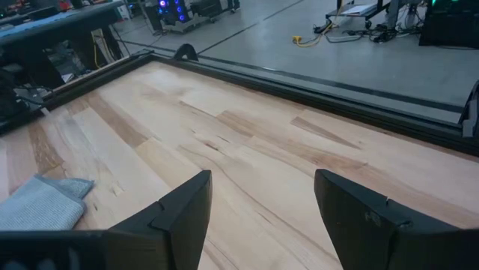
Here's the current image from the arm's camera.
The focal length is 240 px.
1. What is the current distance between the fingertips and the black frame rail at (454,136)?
25.6 cm.
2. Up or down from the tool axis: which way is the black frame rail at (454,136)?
Down.
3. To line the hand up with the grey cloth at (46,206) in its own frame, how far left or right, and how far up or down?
Left by 26.1 cm, down by 13.8 cm.
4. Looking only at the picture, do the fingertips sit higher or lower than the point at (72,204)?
Higher.
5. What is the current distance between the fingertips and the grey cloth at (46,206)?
33.7 cm.
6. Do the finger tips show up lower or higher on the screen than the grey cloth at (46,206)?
Higher.
